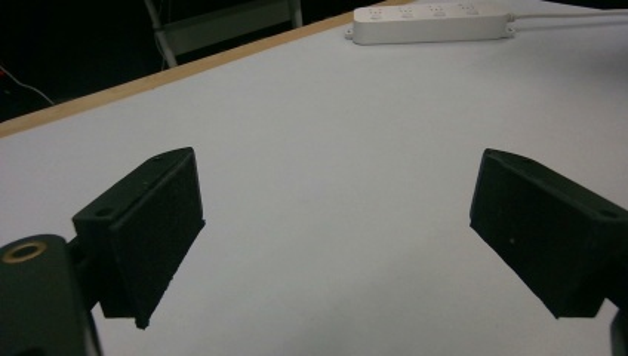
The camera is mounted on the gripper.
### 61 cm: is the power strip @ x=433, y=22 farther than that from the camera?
No.

